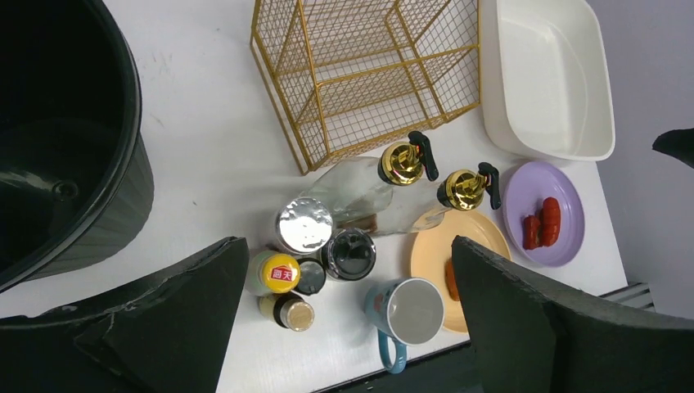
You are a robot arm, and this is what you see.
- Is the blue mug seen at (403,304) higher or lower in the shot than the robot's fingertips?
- lower
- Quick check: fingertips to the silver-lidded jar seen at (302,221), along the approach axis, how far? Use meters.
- ~0.131 meters
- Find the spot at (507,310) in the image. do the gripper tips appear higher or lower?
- higher
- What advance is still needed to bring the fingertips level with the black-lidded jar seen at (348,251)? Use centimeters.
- ~13.6 centimeters
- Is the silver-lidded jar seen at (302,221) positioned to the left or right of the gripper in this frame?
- left
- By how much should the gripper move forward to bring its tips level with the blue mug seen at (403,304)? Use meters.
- ~0.102 meters
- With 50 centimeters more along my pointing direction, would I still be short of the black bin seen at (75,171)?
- no
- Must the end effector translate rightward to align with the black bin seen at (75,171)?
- no
